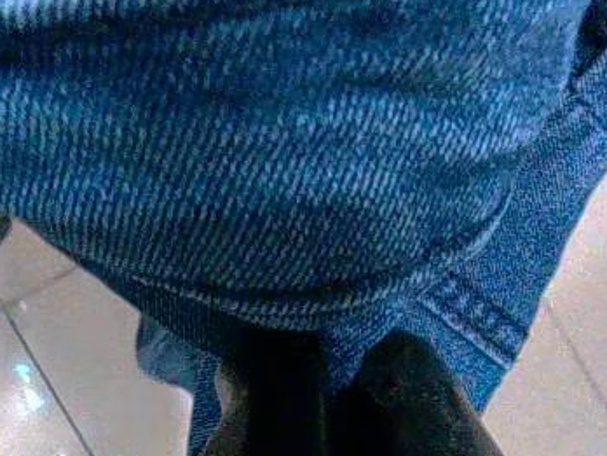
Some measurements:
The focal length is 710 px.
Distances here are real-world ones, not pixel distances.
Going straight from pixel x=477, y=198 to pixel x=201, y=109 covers 0.030 m.
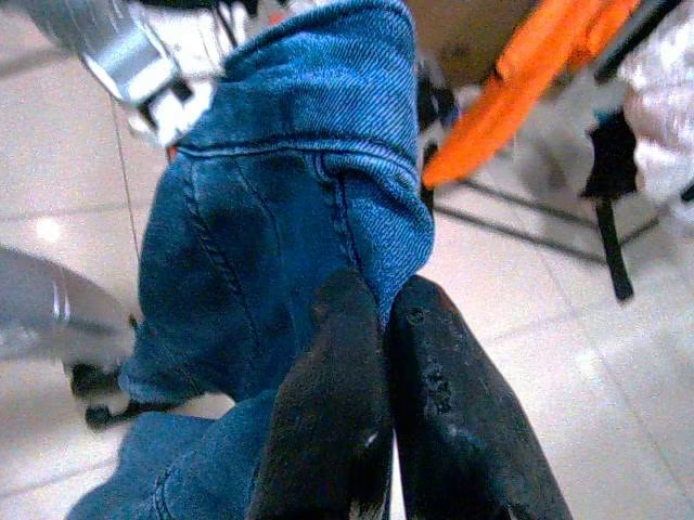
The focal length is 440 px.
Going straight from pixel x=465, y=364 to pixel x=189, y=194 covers 0.115 m.
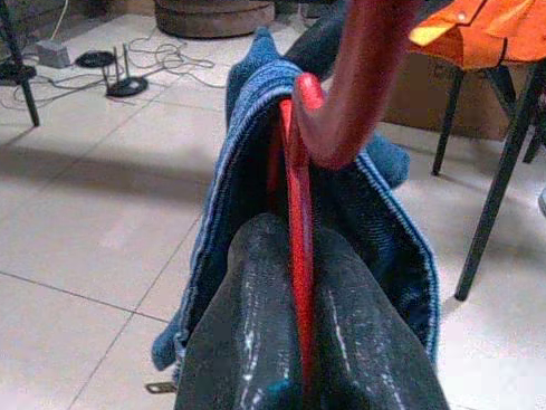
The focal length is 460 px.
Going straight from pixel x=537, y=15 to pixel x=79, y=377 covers 1.036 m.
